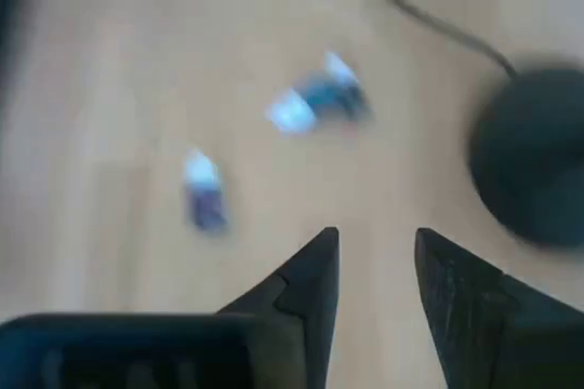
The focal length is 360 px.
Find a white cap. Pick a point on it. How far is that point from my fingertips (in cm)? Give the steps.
Where the fingertips would meet: at (375, 253), depth ≈ 10.9 cm
White cap: at (292, 115), depth ≈ 23.8 cm
Ahead = object depth − fingertip depth = 23.8 − 10.9 = 12.9 cm
Right of the fingertips ≈ -4.3 cm
Down from the fingertips ≈ -7.1 cm
Total distance = √(ahead² + right² + down²) = √(12.9² + (-4.3)² + (-7.1)²) = 15.3 cm
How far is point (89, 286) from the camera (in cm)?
19.6
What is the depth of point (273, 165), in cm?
23.6
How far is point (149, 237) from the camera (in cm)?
20.9
